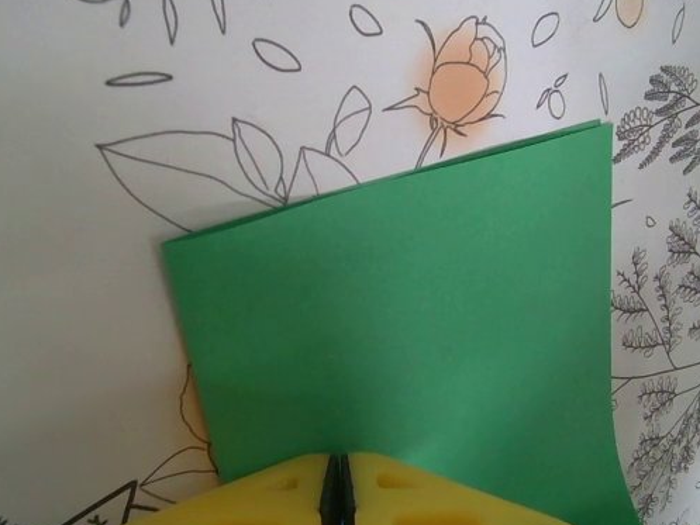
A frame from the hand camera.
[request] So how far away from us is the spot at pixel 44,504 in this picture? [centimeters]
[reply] 6.8 centimeters.
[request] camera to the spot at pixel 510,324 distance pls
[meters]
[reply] 0.110 meters.
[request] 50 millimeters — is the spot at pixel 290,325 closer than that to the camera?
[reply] No.
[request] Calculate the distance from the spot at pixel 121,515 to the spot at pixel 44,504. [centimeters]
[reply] 1.1 centimeters.
